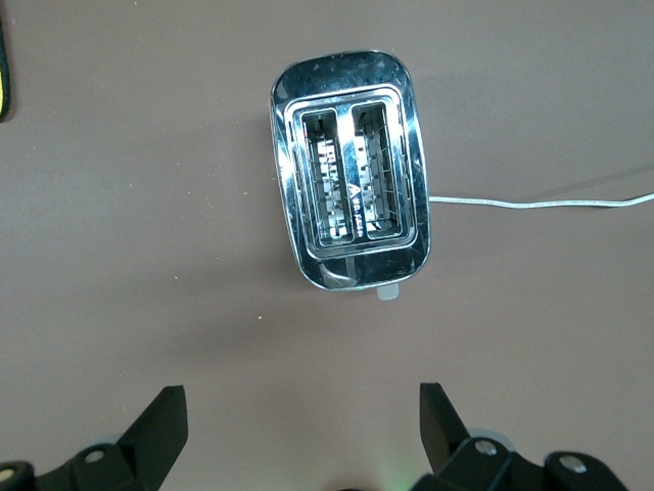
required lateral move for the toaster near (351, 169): right
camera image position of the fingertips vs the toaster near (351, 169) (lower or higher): lower
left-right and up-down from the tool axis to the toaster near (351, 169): right: 1.4in, up: 4.4in
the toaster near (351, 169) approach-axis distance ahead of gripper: 10.5in
